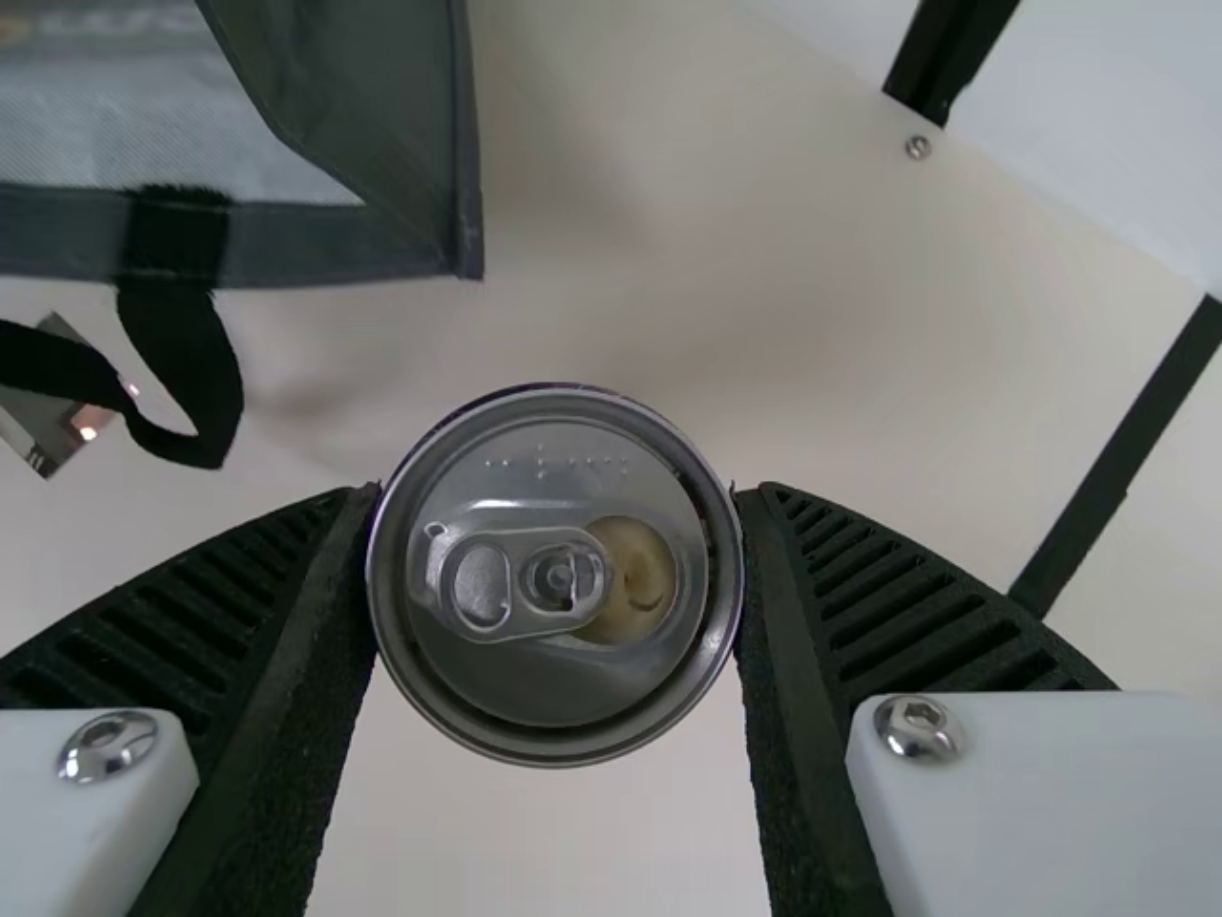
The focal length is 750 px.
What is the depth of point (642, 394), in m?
0.363
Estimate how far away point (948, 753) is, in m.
0.061
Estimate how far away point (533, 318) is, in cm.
37.4
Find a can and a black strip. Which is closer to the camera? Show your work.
Can: at (554, 562), depth ≈ 10.5 cm
Black strip: at (951, 37), depth ≈ 35.5 cm
Compare the depths: 10.5 < 35.5
Closer to the camera: can
